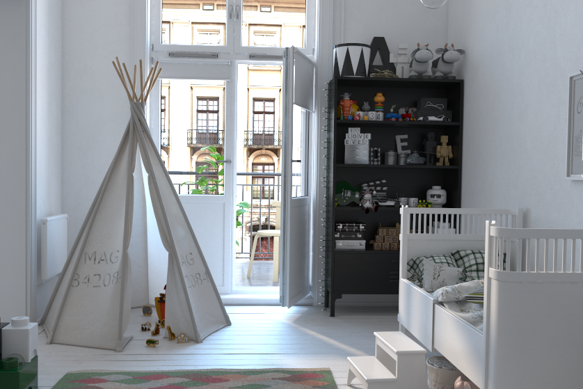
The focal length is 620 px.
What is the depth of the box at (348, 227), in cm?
450.0
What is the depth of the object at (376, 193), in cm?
458.0
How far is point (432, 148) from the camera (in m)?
4.489
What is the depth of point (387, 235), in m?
4.510
